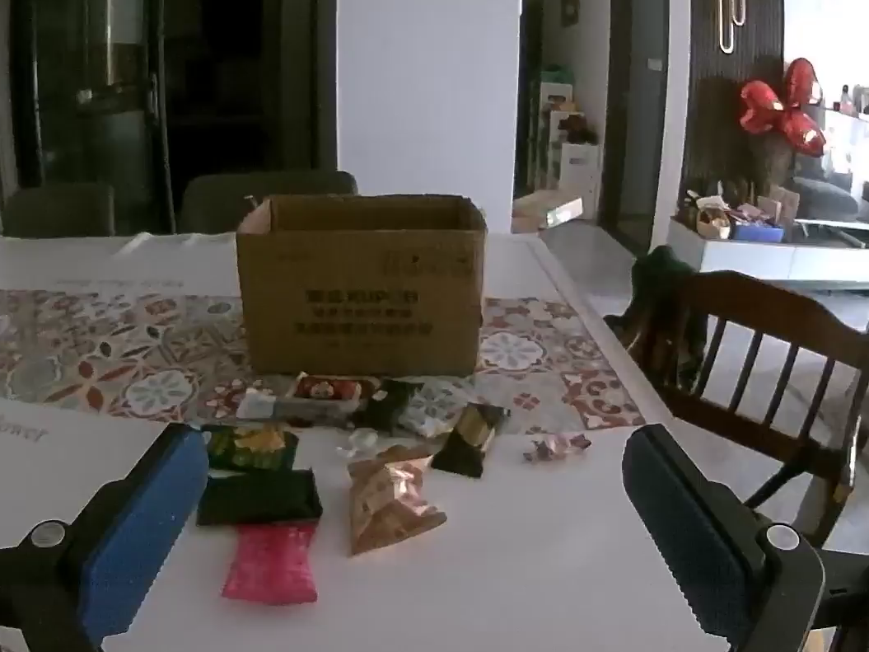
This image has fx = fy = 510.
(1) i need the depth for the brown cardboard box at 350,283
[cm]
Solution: 45.8 cm
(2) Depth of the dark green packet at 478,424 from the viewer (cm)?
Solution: 41.2 cm
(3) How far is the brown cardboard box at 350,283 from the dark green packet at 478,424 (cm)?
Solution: 16.9 cm
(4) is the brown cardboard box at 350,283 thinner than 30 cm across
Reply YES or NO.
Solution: YES
